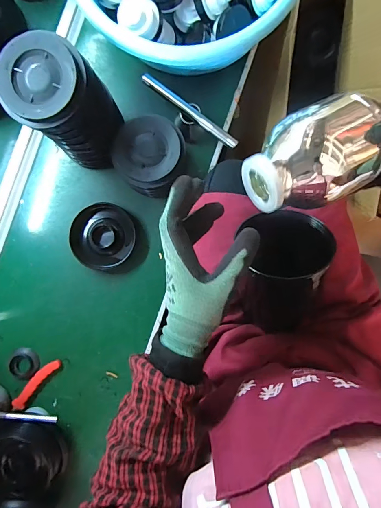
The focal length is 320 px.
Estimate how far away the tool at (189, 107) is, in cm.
56.2
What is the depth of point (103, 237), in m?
0.591
